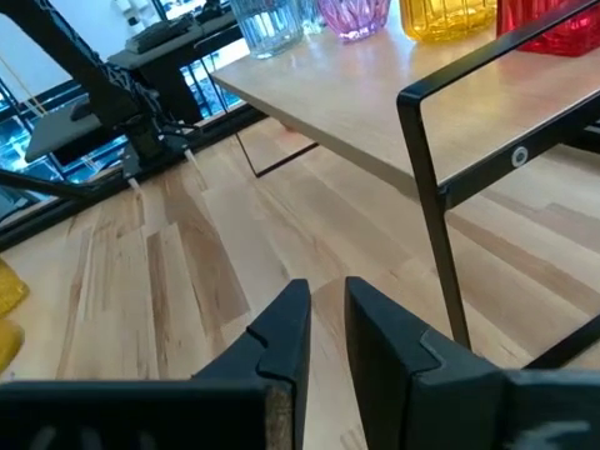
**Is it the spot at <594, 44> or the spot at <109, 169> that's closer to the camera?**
the spot at <594, 44>

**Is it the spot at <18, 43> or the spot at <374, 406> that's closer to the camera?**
the spot at <374, 406>

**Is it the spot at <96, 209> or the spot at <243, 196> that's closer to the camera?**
the spot at <243, 196>

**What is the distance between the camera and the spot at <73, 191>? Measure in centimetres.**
68.2 cm

